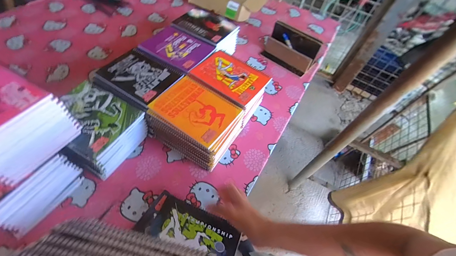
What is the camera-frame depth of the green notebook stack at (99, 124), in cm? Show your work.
Edge pixels: (60, 97), (136, 147)
True size across the view ≈ 23.8 cm
Size in the image = √((136 - 60)² + (147 - 97)²) = 91 px
Focal length ≈ 200 px
Distance from the camera = focal length × true size / size in the image = 200 × 23.8 / 91 = 52.3 cm
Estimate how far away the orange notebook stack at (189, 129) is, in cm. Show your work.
Edge pixels: (155, 97), (230, 145)
True size across the view ≈ 24.7 cm
Size in the image = √((230 - 155)² + (145 - 97)²) = 89 px
Distance from the camera = focal length × true size / size in the image = 200 × 24.7 / 89 = 55.5 cm
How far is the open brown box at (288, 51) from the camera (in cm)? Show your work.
Edge pixels: (267, 38), (314, 61)
True size across the view ≈ 20.2 cm
Size in the image = √((314 - 267)² + (61 - 38)²) = 52 px
Distance from the camera = focal length × true size / size in the image = 200 × 20.2 / 52 = 77.7 cm
